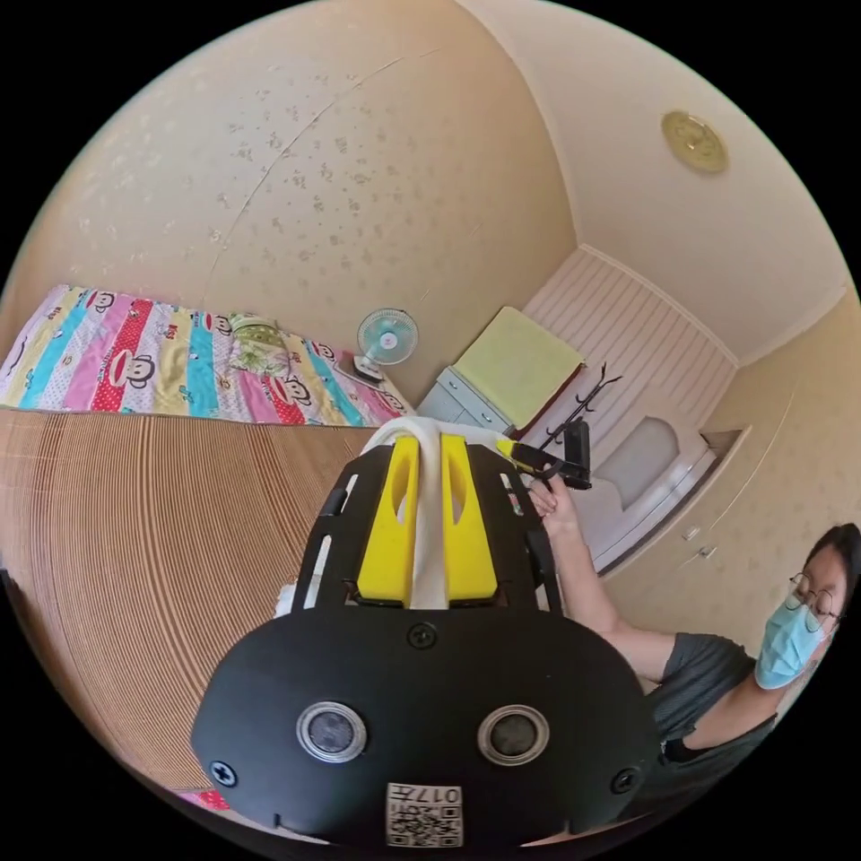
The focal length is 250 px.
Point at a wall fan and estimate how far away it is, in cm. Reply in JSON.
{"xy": [387, 336], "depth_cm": 133.5}
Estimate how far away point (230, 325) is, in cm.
85.9
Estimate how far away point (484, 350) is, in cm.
226.8
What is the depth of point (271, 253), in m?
0.85
